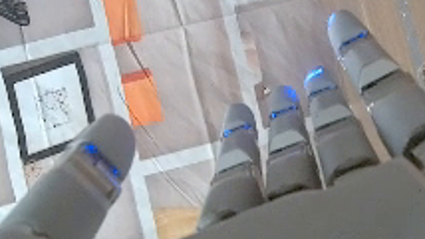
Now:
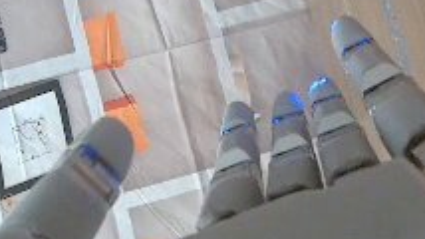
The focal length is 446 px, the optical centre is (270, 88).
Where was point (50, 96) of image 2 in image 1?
[71, 68]
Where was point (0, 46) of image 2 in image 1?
[23, 20]
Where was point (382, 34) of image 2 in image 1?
[391, 11]
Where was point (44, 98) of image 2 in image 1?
[65, 70]
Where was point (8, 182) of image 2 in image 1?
[32, 148]
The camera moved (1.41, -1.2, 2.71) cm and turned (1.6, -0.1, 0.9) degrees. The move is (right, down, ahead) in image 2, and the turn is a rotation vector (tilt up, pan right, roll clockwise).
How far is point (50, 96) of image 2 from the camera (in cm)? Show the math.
Match in image 1: (71, 68)
Lens distortion: small
Corrected for the turn = (71, 68) rotated by (-1.6, 0.1, -0.9) degrees = (72, 84)
Parallax in x = 72 - 50 = 22 px
Pixels from centre = 72 - 270 = -198 px
Depth = (focal length × move right - pixels from centre × move ahead) / parallax = (446 × 1.41 - (-198) × 2.71) / 22 = (628.86 - (-536.58)) / 22 = 1165.44 / 22 = 53.0 cm
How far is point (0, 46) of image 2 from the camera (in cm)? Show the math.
Match in image 1: (23, 20)
Lens distortion: small, but non-square pixels can throw off triangulation
Depth by eye ≈ 52.5 cm
